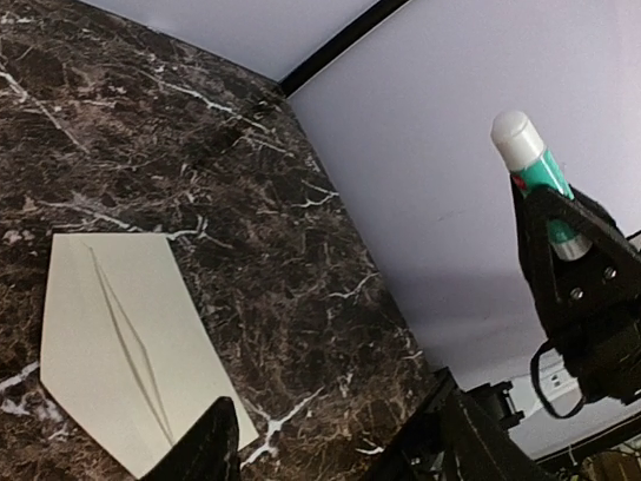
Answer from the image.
> If the white domed cap near column 516, row 139 were pushed sideways until it fit snugly against the envelope, which way would it travel in the photo, right or left?
left
> In the camera image, the envelope is absent from which side of the white domed cap near column 516, row 139: right or left?
right
> If a background remover erased everything farther away than the nearer of the envelope and the white domed cap near column 516, row 139, would the envelope be erased?
yes
> If the white domed cap near column 516, row 139 and the envelope were lined up directly in front of the lens without changing how far each is from it, which would stay fully visible, the white domed cap near column 516, row 139 or the envelope?
the white domed cap
